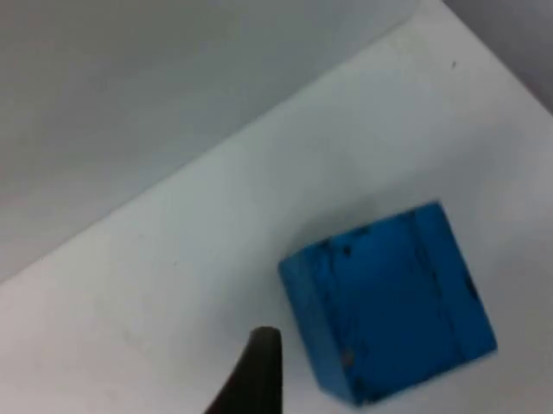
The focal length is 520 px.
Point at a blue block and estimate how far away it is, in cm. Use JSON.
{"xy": [389, 310], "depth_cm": 16.6}
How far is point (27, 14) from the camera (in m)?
0.092
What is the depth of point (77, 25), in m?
0.102
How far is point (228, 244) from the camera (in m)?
0.201
